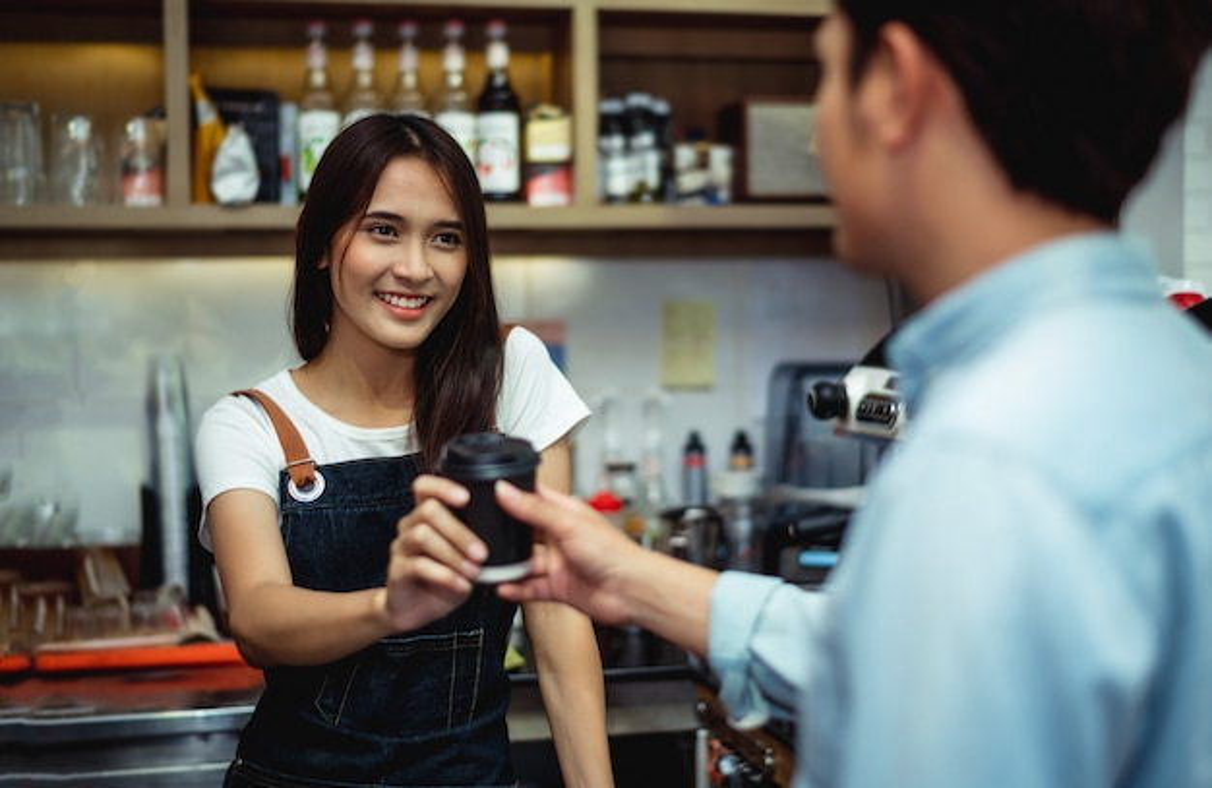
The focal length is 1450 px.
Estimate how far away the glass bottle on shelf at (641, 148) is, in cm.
289.6
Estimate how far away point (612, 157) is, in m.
2.873
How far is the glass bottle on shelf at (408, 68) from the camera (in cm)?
285.4
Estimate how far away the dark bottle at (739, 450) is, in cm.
309.8
